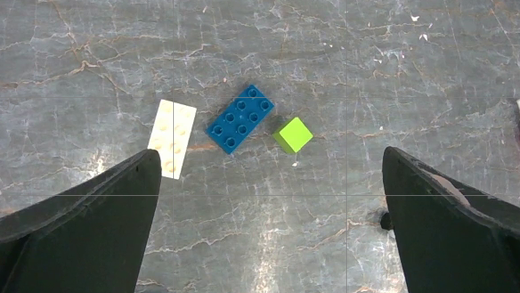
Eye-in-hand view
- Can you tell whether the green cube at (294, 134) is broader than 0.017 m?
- yes
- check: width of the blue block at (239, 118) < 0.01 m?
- no
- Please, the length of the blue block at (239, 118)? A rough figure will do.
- 0.06 m
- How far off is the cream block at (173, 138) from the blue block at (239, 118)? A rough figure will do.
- 0.06 m
